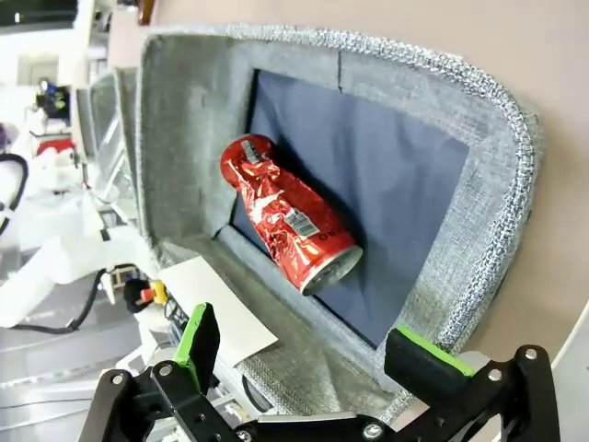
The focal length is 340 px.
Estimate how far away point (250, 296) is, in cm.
30.8
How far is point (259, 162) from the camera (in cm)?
24.7
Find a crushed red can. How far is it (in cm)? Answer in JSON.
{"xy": [301, 230], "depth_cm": 21.7}
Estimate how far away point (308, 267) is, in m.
0.211
